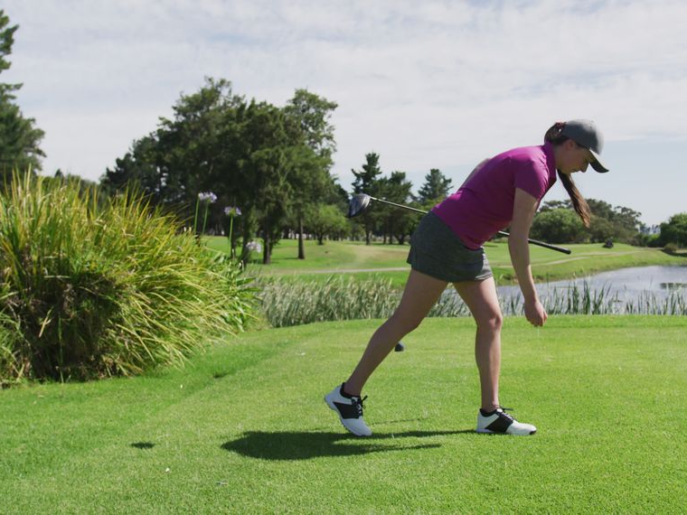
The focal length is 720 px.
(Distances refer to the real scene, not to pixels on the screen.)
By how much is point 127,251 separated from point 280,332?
10.9 ft

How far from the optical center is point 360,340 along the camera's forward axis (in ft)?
27.0

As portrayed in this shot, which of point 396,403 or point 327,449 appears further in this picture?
point 396,403

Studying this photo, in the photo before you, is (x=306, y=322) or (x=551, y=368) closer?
(x=551, y=368)

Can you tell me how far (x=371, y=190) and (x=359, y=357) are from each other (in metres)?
73.6

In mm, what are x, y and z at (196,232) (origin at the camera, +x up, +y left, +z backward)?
(314, 1838, -9216)

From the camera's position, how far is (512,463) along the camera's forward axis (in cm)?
328

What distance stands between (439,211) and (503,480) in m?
1.47

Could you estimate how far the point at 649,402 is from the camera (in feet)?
14.0

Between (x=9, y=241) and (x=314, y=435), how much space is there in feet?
11.8

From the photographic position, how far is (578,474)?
309 centimetres

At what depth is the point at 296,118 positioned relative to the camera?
4649 cm

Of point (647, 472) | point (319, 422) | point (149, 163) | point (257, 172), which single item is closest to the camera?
point (647, 472)

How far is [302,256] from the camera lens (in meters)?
50.2

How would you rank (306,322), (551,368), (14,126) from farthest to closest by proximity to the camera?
(14,126), (306,322), (551,368)

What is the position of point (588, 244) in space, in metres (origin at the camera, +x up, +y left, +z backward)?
(1.36, -25.13, -72.28)

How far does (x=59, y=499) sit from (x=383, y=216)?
7023 centimetres

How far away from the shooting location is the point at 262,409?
4.73 meters

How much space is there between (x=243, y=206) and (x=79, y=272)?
108 ft

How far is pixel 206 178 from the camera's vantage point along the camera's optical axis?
40.1 m

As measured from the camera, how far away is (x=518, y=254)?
3.65 metres

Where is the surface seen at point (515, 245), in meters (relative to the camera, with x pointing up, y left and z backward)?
(0.06, -0.88, -3.63)
